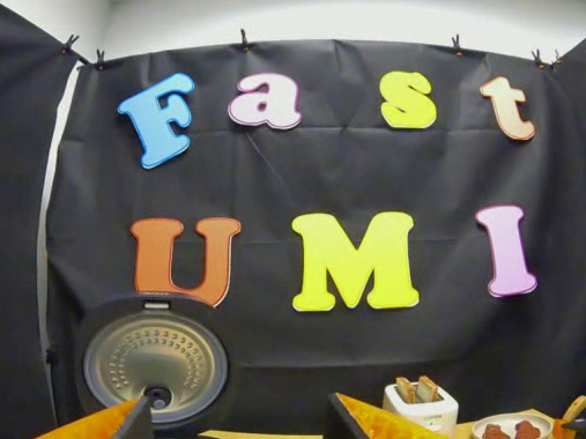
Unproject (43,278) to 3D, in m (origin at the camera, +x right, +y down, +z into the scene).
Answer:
(-0.754, 0.197, 0.921)

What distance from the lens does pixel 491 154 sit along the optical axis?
97.9 centimetres

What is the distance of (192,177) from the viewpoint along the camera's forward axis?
3.354ft

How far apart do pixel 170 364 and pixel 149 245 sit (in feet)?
1.84

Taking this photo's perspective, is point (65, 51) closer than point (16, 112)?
No

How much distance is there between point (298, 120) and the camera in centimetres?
106.7

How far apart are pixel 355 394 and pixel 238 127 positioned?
0.91 meters

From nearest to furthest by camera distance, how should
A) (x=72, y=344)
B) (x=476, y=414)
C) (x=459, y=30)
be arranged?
(x=476, y=414) → (x=72, y=344) → (x=459, y=30)

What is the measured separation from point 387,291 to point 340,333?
0.569 ft

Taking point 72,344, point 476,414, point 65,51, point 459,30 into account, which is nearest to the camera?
point 476,414

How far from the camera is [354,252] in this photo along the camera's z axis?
3.152 feet

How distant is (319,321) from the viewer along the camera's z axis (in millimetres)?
909

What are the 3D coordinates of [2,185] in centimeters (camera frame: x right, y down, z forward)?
(-79.2, -12.5, 78.5)

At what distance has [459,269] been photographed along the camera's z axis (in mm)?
907

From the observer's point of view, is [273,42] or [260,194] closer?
[260,194]

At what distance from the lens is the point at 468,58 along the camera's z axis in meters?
1.09

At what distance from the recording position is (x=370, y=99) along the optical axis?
42.44 inches

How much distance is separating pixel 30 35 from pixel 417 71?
1286mm

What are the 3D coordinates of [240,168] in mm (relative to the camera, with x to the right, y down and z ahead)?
(-145, -167, 1032)

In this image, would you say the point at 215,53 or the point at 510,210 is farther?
the point at 215,53

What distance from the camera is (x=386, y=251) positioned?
95.9cm

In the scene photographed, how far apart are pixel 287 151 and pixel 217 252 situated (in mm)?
377

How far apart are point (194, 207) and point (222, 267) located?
0.686ft
